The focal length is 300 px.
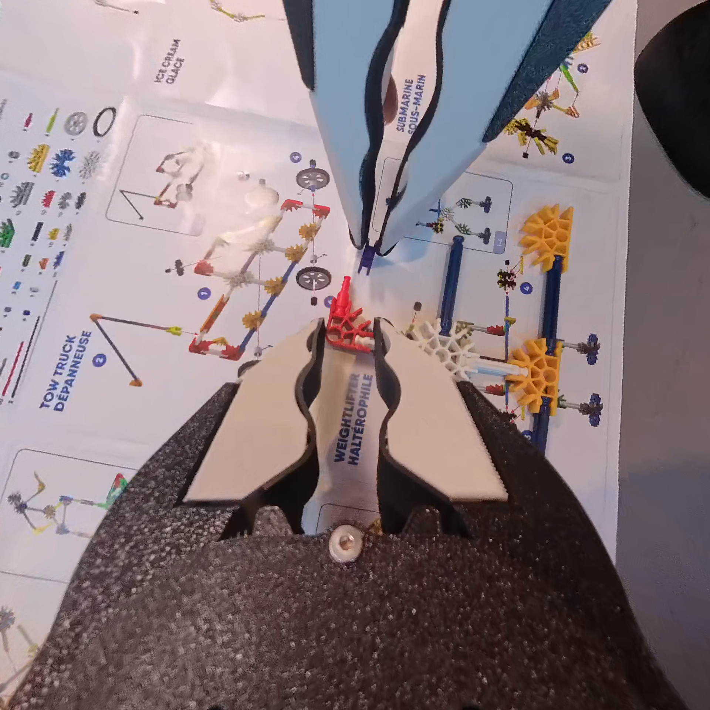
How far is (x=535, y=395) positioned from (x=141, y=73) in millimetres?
282

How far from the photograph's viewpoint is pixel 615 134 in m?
0.176

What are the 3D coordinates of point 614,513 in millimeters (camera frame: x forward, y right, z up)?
(142, 124, -75)

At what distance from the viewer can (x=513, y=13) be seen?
0.078m

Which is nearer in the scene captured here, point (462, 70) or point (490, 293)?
point (462, 70)

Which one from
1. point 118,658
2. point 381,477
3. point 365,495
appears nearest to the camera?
point 118,658

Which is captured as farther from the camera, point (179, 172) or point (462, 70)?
point (179, 172)

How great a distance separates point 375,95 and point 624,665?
0.506 ft

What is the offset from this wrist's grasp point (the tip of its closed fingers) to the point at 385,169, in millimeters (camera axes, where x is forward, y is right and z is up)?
(15, 17, 90)

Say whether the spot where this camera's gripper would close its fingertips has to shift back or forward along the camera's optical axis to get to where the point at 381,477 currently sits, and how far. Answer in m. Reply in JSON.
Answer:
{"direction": "back", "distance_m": 0.075}

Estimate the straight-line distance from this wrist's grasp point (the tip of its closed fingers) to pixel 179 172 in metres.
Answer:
0.131

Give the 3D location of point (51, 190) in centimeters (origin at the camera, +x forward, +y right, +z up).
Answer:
(16.1, -16.4, 8.9)

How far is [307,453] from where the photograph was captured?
7.2 cm

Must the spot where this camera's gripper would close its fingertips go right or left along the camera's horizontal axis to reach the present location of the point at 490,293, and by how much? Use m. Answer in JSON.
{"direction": "right", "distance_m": 0.072}

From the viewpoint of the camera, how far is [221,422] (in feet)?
0.265

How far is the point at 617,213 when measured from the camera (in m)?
0.168

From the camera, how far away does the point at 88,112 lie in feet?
0.554

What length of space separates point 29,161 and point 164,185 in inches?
2.94

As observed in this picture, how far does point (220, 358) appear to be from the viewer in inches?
5.91

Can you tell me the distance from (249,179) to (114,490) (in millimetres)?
171

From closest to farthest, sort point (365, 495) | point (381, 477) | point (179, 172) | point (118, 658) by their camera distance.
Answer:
point (118, 658) < point (381, 477) < point (365, 495) < point (179, 172)

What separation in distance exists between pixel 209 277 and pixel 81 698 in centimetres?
15.2

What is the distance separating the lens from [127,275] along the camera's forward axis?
155mm

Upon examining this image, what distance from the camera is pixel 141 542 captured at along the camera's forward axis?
56mm

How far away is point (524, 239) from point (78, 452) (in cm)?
24.8

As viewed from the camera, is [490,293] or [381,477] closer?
[381,477]

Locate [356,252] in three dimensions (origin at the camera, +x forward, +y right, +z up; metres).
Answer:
(0.161, 0.001, 0.055)
